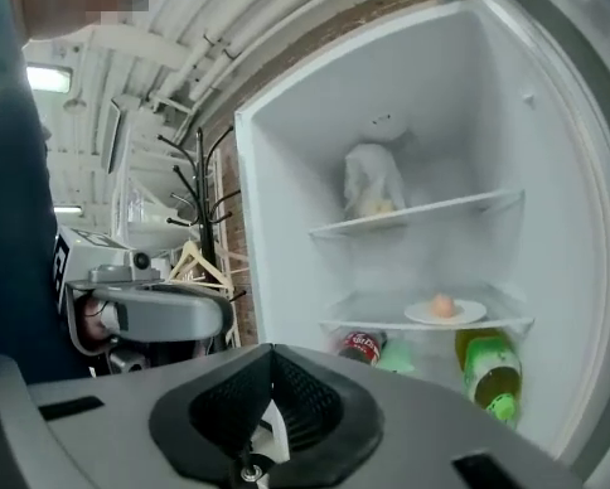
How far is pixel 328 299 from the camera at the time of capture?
0.46 m

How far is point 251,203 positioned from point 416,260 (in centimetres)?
50.0

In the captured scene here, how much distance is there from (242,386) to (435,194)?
637 mm

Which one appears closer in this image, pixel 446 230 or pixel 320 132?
pixel 320 132

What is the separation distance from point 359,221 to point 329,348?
1.038 feet

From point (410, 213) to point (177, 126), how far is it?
2254mm

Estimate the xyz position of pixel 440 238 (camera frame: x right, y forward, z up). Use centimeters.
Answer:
(39.6, 50.8, 2.0)

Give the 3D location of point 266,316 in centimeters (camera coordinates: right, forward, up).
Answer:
(-6.3, 30.0, -12.2)

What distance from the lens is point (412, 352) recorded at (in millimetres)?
514

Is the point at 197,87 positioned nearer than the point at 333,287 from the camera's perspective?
No

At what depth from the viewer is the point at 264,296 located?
11.95 inches

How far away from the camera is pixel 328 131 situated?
15.39 inches

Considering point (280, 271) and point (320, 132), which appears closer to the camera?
point (280, 271)

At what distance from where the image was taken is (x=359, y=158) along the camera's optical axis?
41.7 centimetres

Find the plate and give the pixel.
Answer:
(469, 313)

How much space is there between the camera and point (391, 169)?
16.34 inches

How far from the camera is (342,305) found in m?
0.53

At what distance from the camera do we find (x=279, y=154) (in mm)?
388
